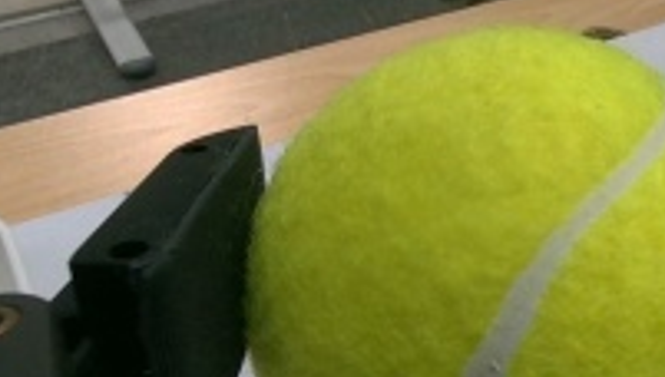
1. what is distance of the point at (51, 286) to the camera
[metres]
0.326 metres
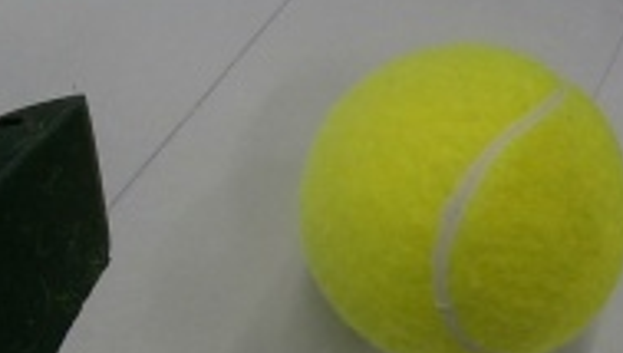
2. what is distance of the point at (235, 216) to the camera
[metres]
0.178 metres
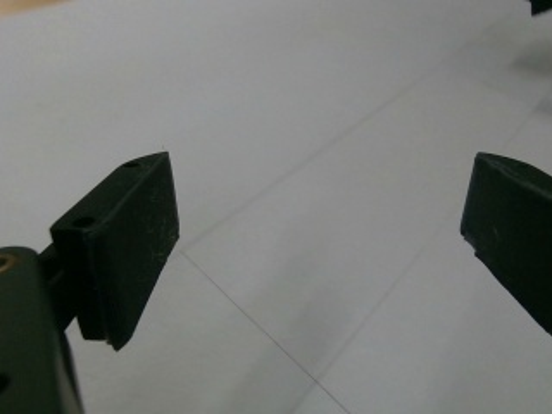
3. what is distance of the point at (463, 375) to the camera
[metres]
0.167 metres
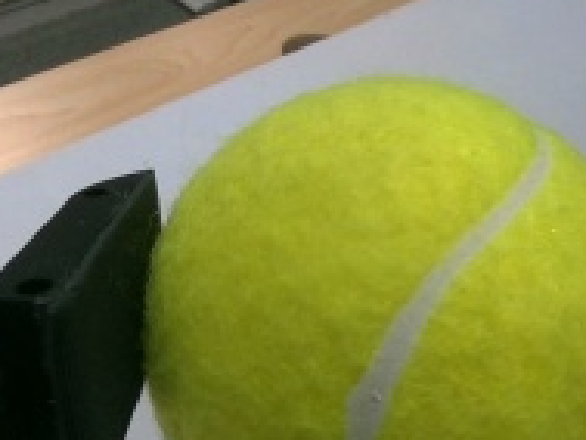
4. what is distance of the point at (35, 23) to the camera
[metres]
1.823 metres
